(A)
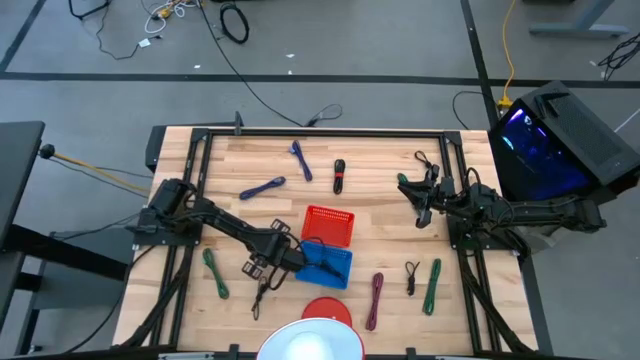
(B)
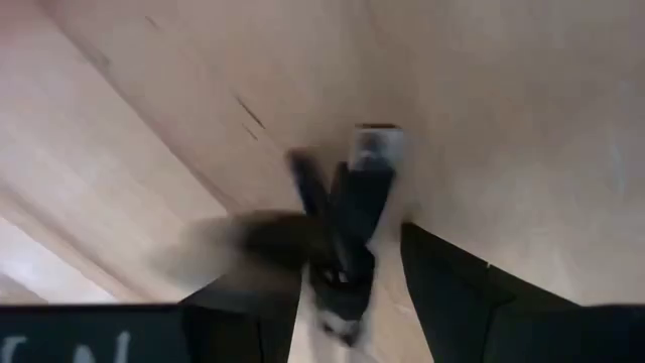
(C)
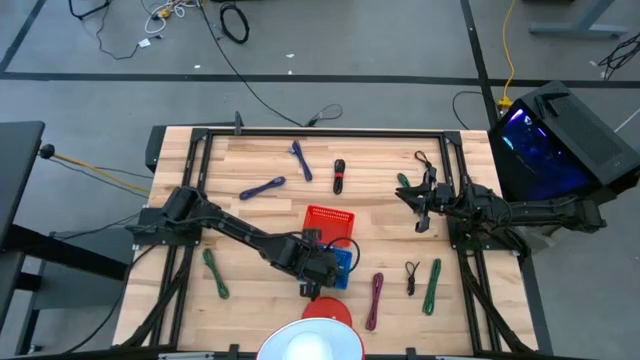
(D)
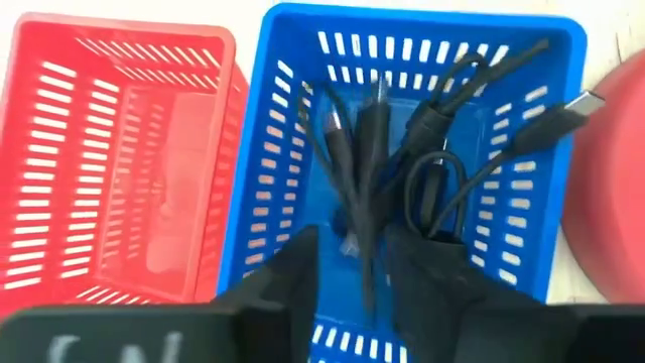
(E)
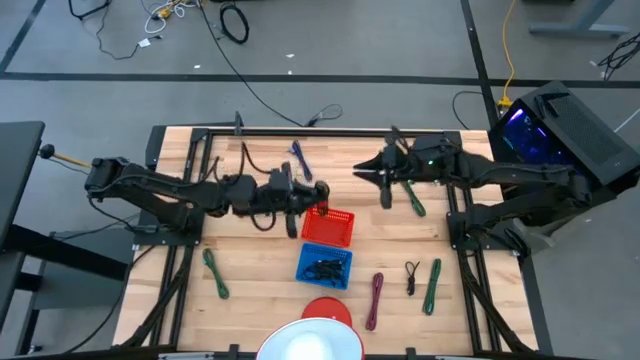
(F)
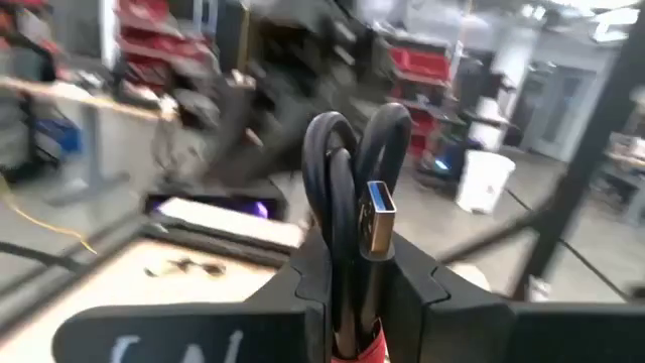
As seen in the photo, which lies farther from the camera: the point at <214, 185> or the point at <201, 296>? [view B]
the point at <214, 185>
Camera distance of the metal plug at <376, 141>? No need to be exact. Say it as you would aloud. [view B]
nine centimetres
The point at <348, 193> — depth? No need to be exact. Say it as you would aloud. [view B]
nine centimetres
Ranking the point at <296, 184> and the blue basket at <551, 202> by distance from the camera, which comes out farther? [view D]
the point at <296, 184>
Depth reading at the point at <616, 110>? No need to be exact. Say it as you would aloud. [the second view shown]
eight centimetres
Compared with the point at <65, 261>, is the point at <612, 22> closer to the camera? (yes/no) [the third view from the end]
yes
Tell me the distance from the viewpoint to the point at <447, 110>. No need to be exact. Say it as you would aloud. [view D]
thirteen centimetres
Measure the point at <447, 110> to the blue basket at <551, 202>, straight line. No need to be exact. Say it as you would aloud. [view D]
five centimetres
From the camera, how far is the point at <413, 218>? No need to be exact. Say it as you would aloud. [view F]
three hundred seven centimetres
